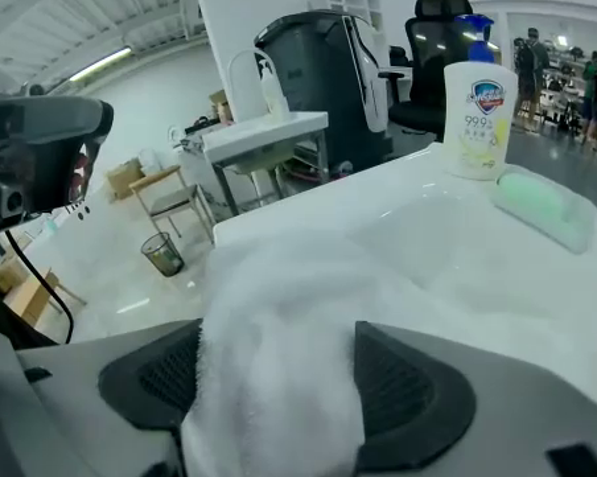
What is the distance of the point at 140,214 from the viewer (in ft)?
7.693

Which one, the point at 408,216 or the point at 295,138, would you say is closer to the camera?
the point at 408,216

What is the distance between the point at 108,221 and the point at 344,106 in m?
3.612

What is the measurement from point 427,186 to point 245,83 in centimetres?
144.6

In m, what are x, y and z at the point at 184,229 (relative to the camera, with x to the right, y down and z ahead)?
(-1.165, -0.084, 1.836)

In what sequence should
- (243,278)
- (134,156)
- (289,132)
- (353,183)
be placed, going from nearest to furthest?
(243,278)
(353,183)
(289,132)
(134,156)

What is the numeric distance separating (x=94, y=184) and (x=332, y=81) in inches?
212.37

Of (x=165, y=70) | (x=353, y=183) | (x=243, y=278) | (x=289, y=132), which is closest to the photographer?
(x=243, y=278)

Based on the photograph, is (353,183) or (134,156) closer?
(353,183)

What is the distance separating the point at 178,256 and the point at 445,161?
1.641 meters

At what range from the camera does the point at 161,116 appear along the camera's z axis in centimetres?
324.6

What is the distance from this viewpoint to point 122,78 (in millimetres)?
2406

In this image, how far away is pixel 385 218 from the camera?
205mm

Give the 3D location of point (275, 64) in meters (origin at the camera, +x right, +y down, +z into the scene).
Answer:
(-0.122, -1.094, 0.983)

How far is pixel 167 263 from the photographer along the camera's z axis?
1285 mm

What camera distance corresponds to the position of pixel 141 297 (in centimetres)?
121.3

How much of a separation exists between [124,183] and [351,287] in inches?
195.68

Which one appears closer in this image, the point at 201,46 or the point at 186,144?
the point at 186,144

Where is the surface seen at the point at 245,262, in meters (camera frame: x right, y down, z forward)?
(-0.044, 0.020, 0.162)

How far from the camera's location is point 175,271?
1.341 metres

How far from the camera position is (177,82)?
9.875ft

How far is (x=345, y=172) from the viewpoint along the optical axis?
1.238 metres

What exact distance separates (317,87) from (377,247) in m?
1.121
